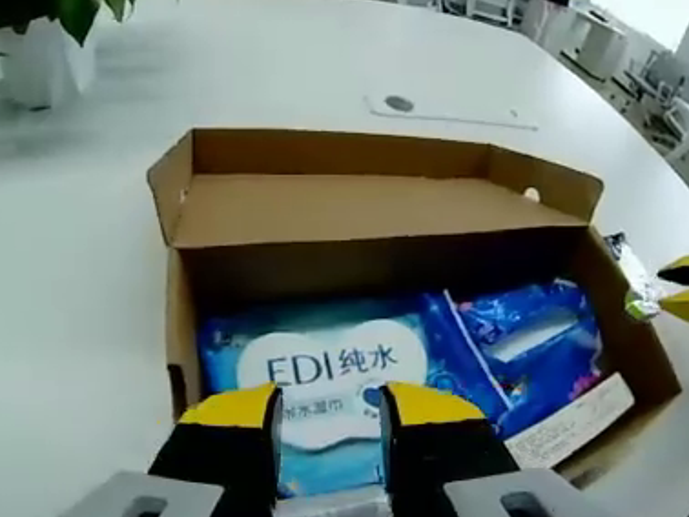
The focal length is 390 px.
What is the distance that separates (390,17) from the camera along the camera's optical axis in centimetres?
77.1

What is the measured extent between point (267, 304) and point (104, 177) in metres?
0.224

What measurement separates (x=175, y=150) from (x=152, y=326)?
0.121 m

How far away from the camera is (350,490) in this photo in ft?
0.563

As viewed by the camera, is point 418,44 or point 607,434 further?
point 418,44

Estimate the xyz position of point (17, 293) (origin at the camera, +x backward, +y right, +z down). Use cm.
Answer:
(-22.1, -25.5, 3.6)

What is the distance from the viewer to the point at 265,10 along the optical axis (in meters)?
0.665

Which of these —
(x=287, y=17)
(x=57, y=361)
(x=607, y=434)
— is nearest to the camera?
(x=607, y=434)

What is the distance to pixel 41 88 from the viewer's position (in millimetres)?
330

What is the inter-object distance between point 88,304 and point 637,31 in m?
5.620

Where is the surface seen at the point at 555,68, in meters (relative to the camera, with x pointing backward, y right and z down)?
(-0.831, 0.573, -0.494)

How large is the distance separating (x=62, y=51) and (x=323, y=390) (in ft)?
1.491

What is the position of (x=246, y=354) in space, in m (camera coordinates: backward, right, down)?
(-0.216, -0.056, 0.056)

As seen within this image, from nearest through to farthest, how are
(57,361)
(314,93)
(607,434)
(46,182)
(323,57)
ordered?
(607,434)
(57,361)
(46,182)
(314,93)
(323,57)

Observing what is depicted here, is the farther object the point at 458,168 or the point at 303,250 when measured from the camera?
the point at 458,168

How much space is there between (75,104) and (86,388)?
0.367 metres

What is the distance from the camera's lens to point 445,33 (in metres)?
0.774

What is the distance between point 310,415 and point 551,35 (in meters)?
4.196

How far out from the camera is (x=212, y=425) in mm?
88

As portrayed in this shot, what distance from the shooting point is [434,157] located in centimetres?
36.3

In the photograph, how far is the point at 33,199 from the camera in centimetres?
27.5

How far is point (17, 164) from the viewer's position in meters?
0.295

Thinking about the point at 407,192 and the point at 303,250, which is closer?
the point at 303,250
